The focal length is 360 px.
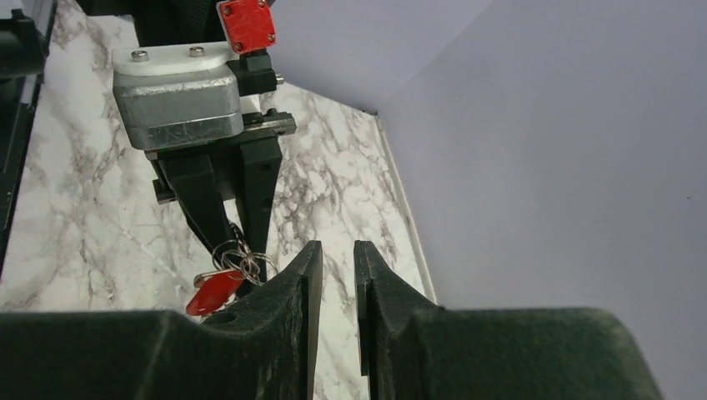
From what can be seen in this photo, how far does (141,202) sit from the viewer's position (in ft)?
1.663

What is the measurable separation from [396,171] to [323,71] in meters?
0.317

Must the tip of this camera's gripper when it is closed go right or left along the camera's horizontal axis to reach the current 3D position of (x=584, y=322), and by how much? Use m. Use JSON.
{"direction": "right", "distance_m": 0.028}

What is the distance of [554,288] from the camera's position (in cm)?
64.1

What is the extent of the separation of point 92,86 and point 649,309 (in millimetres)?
899

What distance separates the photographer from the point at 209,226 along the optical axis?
0.210 metres

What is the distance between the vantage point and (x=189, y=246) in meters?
0.523

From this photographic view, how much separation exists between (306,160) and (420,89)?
39.4 centimetres

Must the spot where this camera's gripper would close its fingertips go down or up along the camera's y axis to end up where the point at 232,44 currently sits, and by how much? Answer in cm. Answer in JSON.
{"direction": "up", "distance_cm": 8.0}

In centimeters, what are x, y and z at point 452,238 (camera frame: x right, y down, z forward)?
(22.0, 8.3, 82.6)

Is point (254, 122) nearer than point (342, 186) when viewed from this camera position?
Yes

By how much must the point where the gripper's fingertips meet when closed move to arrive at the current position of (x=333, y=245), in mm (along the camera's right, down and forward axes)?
(-38, 65, 556)

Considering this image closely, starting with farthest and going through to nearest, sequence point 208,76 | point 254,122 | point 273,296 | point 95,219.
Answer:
point 95,219
point 254,122
point 208,76
point 273,296

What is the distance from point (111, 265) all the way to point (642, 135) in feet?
2.585

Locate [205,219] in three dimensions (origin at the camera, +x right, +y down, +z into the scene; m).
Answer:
(-0.086, 0.010, 0.206)

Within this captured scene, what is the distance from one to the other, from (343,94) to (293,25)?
25.4 cm

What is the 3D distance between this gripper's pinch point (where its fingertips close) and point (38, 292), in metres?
0.430

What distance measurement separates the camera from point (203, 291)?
21.3 cm

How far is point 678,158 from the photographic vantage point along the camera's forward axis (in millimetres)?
524

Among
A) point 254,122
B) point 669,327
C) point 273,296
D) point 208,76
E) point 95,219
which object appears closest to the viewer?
point 273,296

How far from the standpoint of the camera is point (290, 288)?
0.303 ft

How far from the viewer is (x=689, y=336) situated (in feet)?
1.632

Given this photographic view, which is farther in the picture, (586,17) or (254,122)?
(586,17)

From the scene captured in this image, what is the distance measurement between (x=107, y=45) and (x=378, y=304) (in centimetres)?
70.7

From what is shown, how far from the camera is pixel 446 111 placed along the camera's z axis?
87.8 cm

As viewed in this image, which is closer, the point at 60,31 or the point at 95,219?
the point at 95,219

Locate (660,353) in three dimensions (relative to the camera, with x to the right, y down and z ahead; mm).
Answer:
(443, 220, 519)
